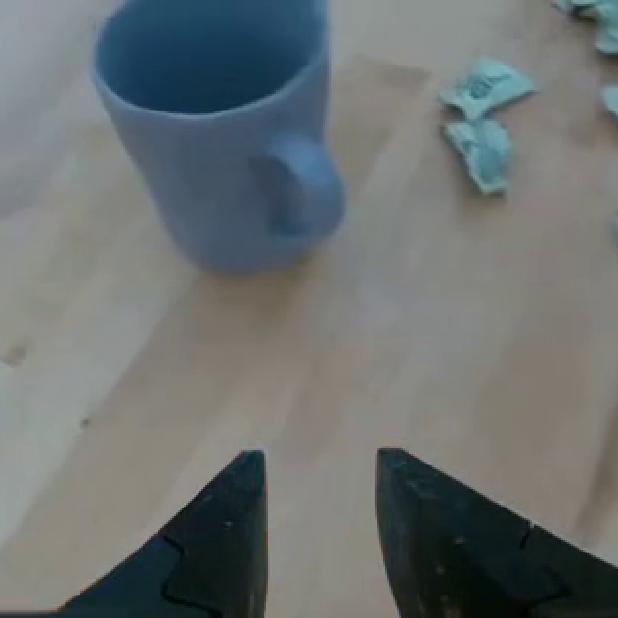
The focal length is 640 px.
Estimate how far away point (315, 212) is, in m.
0.220
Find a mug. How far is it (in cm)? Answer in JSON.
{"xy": [210, 67], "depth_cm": 27.3}
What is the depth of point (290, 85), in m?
0.211
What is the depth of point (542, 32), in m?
0.354
